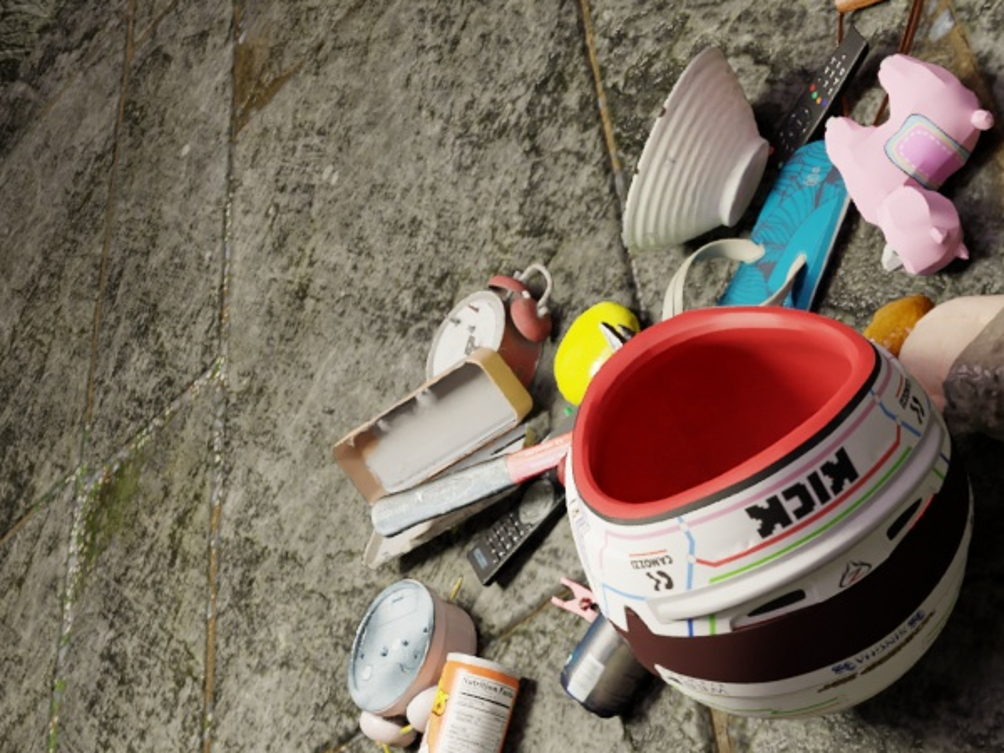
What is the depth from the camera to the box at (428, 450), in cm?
137.2
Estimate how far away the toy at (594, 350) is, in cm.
130.5
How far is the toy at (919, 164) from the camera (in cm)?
108.8
